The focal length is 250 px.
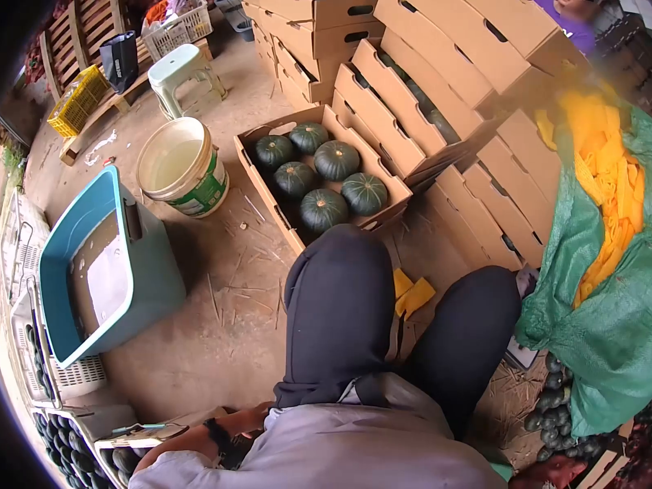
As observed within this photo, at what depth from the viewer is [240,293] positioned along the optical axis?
0.749m

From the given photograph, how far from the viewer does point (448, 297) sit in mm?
443

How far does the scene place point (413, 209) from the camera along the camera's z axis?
2.543 feet

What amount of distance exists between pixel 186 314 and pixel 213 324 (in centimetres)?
11.1

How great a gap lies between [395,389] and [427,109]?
57.5 cm

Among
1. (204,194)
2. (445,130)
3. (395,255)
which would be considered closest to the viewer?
(445,130)

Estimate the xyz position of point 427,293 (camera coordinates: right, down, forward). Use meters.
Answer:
(0.311, 0.154, 0.720)

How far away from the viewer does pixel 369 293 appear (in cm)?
31.5

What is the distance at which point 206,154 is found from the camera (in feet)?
1.965

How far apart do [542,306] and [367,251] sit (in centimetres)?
41.6

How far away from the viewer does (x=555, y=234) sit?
326mm

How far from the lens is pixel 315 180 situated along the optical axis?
54.1 centimetres

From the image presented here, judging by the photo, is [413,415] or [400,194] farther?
[400,194]

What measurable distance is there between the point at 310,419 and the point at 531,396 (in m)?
1.023

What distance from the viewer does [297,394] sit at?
1.146 feet

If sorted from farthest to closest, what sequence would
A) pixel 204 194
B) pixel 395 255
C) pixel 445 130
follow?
pixel 395 255 → pixel 204 194 → pixel 445 130

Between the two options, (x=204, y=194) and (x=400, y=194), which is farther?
(x=204, y=194)

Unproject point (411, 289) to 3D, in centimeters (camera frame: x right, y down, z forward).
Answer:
(25.7, 13.9, 72.2)

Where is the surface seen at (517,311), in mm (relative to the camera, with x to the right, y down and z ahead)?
(355, 130, 356)

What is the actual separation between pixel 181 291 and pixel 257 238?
326 mm

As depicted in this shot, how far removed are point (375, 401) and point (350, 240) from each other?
23.6 centimetres

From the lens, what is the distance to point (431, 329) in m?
0.441

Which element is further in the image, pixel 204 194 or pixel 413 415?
pixel 204 194
